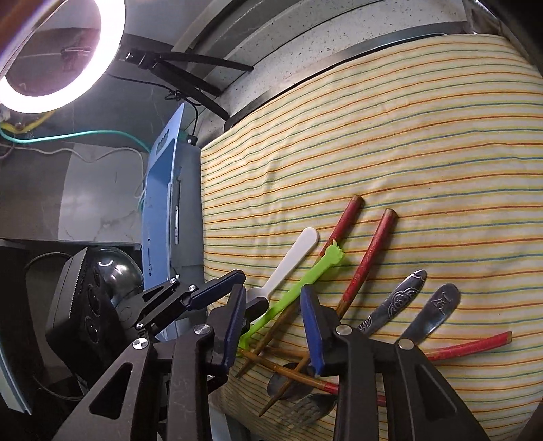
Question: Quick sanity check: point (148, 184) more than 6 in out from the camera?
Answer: yes

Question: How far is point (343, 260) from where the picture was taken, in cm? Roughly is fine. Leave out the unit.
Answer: 13

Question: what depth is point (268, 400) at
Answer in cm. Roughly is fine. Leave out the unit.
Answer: 17

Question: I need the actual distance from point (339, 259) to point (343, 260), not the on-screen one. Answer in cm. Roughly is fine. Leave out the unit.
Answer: 1

